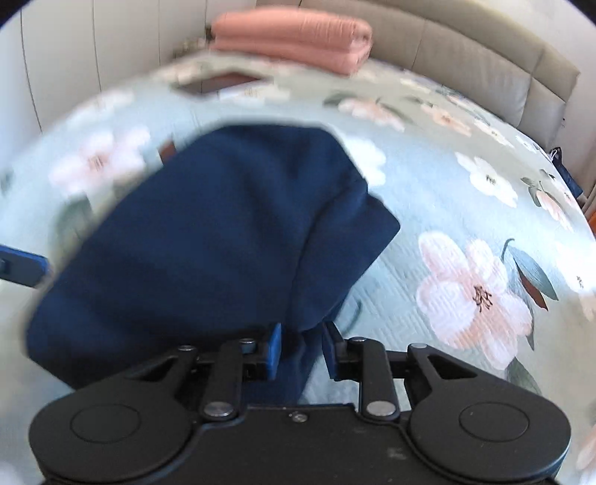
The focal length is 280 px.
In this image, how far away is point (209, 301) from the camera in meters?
0.16

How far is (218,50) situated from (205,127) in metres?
0.72

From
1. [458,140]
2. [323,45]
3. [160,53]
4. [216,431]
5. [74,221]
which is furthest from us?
[160,53]

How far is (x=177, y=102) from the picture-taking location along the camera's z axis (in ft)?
1.59

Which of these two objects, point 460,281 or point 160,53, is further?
point 160,53

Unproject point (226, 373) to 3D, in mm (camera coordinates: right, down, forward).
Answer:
(-22, 32, 73)

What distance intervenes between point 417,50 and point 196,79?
42.26 inches

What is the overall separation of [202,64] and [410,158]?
2.369 feet

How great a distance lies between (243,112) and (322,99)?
0.22m

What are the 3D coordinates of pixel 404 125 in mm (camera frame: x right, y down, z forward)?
(248, -324, 579)

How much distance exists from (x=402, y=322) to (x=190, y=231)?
0.21 metres

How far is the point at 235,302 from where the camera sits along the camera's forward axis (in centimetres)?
16.1

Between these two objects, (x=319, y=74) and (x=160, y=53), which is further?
(x=160, y=53)

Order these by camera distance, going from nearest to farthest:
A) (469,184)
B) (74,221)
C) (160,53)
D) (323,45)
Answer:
(74,221) → (469,184) → (323,45) → (160,53)

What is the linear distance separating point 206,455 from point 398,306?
255 millimetres

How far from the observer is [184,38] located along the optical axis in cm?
127.0

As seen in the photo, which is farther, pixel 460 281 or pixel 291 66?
pixel 291 66

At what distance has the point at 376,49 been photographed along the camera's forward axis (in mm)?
1045

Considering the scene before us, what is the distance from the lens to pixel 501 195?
1.556ft

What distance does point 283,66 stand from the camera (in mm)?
754

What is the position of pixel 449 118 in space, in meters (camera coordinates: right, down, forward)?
(0.489, -0.470, 0.736)

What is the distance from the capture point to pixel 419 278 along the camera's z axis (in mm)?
296

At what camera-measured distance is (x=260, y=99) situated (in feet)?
1.75
